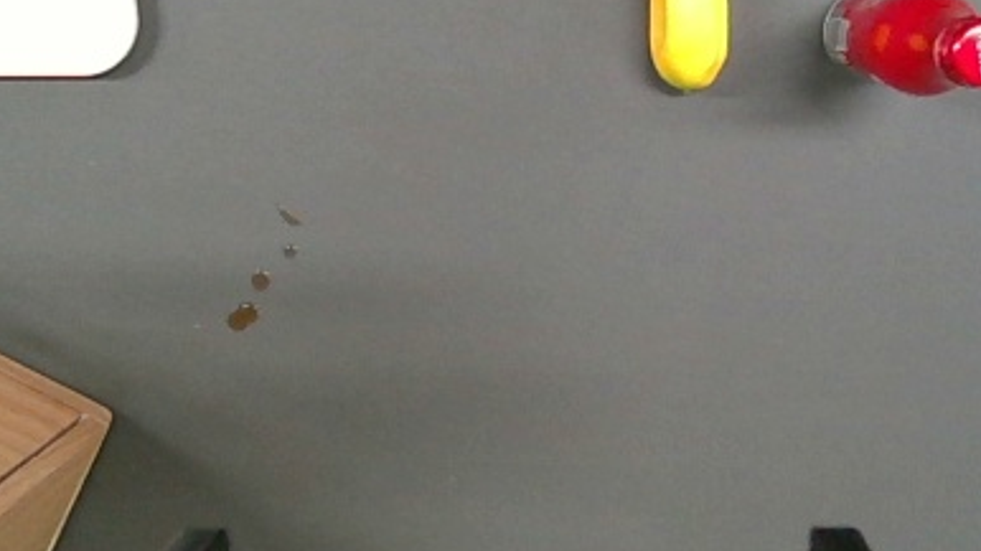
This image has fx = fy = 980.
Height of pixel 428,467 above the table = 0 cm
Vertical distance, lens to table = 57 cm
